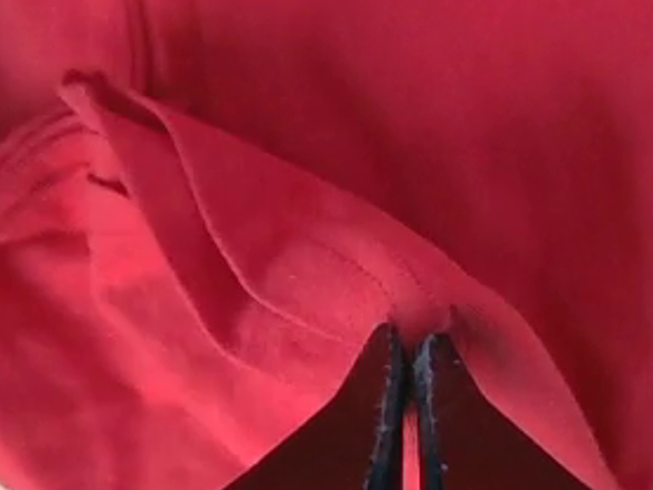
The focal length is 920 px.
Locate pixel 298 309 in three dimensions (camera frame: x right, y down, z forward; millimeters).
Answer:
(-5, 11, 164)

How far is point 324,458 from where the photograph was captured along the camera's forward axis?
91mm

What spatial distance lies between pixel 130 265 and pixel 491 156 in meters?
0.091

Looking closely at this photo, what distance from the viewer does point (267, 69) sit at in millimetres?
218

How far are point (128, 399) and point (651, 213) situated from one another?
145mm

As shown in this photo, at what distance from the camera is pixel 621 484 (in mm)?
219

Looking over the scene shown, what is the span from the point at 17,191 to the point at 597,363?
0.142m

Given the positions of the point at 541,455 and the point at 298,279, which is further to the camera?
the point at 298,279

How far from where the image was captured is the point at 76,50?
230mm

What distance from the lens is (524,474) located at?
8.5 cm

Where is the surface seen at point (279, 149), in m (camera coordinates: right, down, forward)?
(-0.011, -0.023, 0.220)

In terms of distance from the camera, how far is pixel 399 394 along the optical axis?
0.376 ft

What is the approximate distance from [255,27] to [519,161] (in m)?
0.069

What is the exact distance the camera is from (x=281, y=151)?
0.723 ft

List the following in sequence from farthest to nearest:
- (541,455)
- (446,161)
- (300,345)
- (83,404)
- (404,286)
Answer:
(83,404)
(446,161)
(300,345)
(404,286)
(541,455)

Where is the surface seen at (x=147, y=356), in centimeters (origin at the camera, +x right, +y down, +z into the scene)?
(-4.5, 2.9, 24.0)

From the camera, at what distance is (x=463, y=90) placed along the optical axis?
0.668ft

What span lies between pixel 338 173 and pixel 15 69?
3.51 inches

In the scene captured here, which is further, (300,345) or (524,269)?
(524,269)

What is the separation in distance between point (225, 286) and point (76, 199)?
59mm

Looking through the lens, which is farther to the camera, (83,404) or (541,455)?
(83,404)

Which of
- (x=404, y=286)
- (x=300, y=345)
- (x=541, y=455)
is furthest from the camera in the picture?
(x=300, y=345)

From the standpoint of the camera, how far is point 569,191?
203mm
